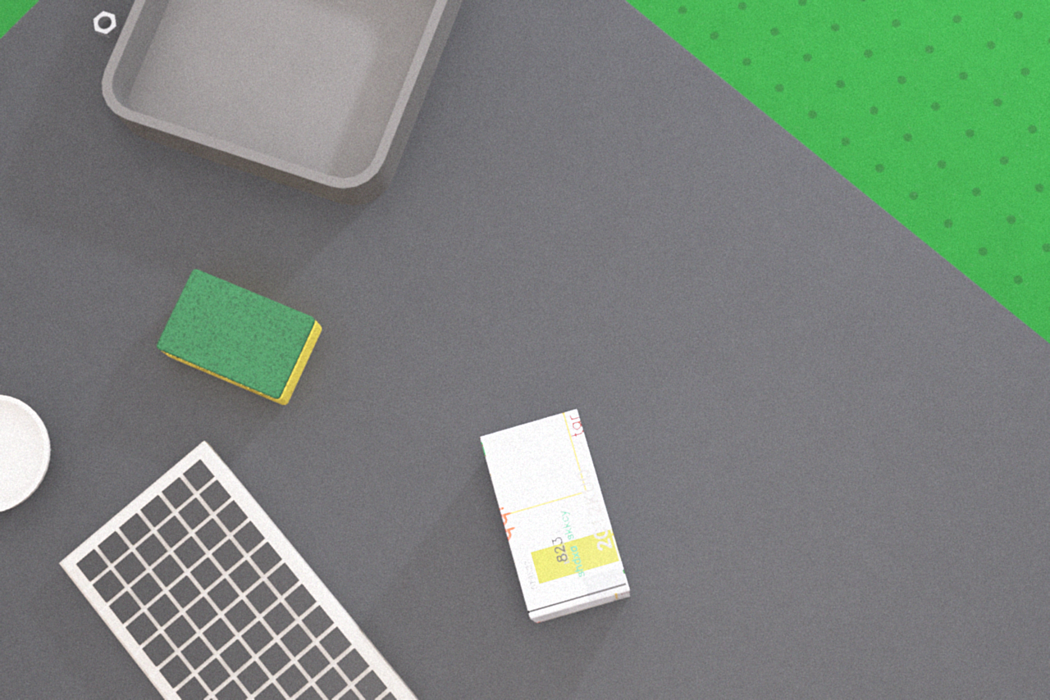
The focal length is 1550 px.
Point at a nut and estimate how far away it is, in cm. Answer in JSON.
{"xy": [102, 20], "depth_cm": 117.3}
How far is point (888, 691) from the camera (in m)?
1.033
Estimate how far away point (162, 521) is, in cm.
107.7
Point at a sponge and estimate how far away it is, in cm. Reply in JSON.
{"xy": [239, 336], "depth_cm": 108.6}
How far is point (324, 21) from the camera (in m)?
1.161
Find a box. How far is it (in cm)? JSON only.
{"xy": [554, 516], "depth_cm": 100.4}
